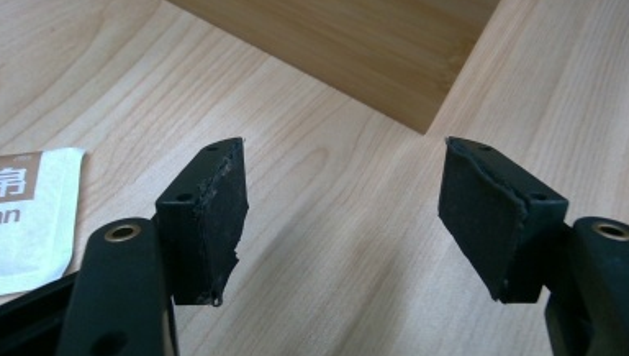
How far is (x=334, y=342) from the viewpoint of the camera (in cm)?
10.6

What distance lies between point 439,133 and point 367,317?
8.0 cm

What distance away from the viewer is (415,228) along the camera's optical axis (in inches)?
4.94

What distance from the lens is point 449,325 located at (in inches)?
4.34

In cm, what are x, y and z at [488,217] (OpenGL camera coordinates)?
(3.8, -0.9, -7.7)

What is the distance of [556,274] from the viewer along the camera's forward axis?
0.223 ft

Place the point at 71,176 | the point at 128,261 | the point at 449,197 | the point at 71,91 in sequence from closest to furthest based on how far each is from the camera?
the point at 128,261
the point at 449,197
the point at 71,176
the point at 71,91

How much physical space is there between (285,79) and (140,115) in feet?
0.200

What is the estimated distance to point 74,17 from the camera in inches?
6.58

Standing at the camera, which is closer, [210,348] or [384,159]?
[210,348]

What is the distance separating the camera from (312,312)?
0.110 meters

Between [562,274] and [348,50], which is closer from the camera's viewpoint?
[562,274]

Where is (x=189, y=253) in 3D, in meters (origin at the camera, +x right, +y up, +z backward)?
(-0.024, -0.014, -0.068)

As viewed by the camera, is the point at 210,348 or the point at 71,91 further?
the point at 71,91

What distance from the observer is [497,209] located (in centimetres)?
7.4

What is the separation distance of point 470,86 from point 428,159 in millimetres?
49

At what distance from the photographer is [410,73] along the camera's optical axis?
12.6 cm

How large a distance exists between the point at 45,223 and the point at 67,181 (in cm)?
1.6

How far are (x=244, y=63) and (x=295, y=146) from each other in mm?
50

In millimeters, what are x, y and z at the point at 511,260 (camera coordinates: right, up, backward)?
(39, -16, -70)

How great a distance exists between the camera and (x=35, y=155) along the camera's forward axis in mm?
128

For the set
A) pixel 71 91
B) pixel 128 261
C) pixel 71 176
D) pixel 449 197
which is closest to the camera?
pixel 128 261

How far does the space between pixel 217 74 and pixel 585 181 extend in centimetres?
15.9
